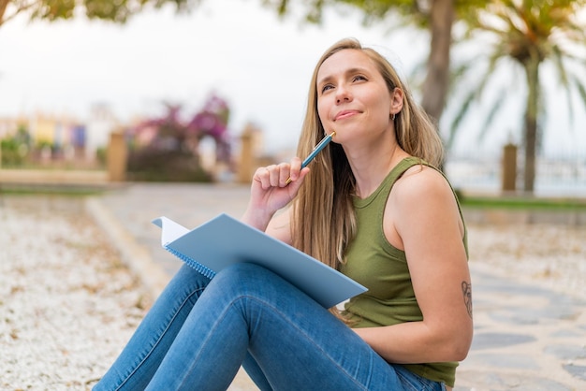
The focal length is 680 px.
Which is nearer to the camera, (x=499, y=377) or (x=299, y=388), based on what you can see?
(x=299, y=388)

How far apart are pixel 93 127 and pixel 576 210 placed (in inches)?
1067

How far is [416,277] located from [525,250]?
6.28 m

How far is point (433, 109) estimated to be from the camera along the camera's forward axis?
11.5 m

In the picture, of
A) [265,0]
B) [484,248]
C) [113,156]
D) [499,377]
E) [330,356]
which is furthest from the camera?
[113,156]

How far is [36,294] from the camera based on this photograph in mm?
4484

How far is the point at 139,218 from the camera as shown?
8.78 m

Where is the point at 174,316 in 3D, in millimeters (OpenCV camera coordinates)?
(-326, 334, 1861)

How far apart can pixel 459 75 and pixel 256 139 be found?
858cm

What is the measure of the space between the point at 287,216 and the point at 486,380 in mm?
1073

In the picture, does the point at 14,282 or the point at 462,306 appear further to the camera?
the point at 14,282

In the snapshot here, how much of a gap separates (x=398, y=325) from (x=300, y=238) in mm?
486

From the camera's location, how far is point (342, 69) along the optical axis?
1861 millimetres

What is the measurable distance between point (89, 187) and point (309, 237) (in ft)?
45.5

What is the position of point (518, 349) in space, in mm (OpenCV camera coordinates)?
(1009, 690, 3027)

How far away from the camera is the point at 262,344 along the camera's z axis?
1.58 metres

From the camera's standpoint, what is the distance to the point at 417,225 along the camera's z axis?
1.58 meters

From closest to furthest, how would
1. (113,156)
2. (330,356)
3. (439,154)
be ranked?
(330,356), (439,154), (113,156)

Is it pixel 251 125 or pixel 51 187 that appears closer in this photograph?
pixel 51 187

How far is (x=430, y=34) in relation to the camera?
12070mm

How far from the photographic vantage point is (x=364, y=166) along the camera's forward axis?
1.88 metres

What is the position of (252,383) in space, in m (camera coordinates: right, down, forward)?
(-0.15, 0.68, 2.43)

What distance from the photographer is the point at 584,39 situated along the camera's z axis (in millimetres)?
16859
